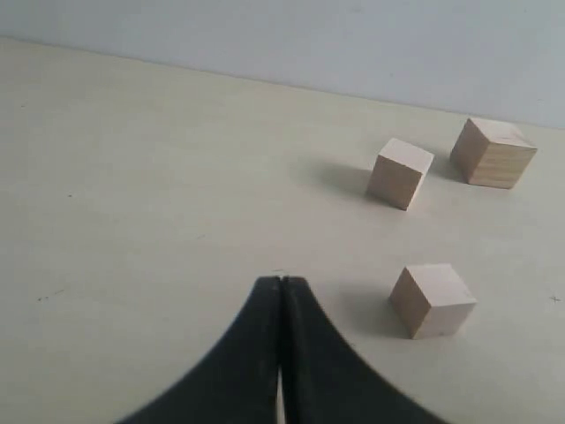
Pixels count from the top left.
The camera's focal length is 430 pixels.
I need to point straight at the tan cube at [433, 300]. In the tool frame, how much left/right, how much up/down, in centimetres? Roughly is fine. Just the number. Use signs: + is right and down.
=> (11, 11)
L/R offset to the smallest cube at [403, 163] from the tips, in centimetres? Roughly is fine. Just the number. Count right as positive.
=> 12
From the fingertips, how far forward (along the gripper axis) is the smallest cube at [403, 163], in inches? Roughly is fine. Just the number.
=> 12
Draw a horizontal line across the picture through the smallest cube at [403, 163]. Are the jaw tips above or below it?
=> below
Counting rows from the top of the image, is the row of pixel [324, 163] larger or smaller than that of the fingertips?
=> smaller
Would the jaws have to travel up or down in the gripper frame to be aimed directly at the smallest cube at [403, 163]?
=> down
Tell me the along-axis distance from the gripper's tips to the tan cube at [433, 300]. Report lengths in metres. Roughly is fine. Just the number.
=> 0.16
